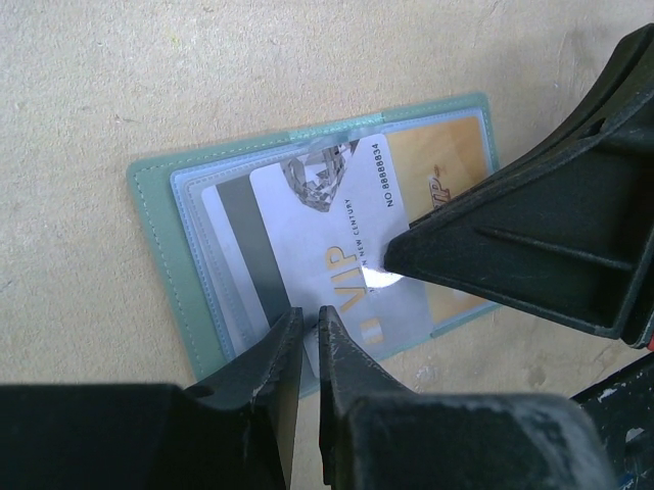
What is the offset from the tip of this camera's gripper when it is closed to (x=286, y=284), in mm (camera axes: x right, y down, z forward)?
(-9, -11, 5)

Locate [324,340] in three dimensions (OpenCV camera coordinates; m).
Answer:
(-0.002, 0.025, 0.106)

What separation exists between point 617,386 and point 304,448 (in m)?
0.204

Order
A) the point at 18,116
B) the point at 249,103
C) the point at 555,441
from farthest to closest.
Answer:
the point at 249,103, the point at 18,116, the point at 555,441

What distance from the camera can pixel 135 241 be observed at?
13.6 centimetres

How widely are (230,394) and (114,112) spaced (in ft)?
0.356

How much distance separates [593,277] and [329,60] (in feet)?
0.414

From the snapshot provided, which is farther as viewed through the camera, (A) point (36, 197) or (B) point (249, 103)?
(B) point (249, 103)

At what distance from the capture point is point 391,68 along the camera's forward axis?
0.171 m

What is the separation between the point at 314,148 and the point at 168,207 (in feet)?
0.192

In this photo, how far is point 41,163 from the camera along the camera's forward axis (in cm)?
12.4

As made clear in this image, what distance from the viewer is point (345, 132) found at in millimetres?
161

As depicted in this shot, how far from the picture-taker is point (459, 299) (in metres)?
0.190

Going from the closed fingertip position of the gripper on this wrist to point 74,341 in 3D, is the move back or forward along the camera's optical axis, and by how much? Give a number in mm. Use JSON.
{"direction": "back", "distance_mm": 18}

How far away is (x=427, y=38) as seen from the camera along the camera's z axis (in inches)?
6.96

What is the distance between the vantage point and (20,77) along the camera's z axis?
12.0 cm

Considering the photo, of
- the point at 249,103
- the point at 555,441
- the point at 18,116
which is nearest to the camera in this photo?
the point at 555,441

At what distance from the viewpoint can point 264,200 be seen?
0.148 metres

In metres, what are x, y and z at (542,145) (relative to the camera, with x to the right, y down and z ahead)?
(0.081, -0.040, 0.152)

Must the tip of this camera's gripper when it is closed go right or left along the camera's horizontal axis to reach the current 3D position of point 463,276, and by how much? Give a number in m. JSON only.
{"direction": "right", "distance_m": 0.057}

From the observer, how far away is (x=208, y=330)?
0.479 feet

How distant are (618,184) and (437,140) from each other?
74 mm

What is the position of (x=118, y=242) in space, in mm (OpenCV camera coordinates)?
(-73, -2, 134)

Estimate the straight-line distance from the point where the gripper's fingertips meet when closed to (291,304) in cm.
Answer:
1.0

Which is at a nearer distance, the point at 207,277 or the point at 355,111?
the point at 207,277

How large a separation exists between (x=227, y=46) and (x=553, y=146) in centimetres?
12.3

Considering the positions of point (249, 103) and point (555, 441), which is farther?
point (249, 103)
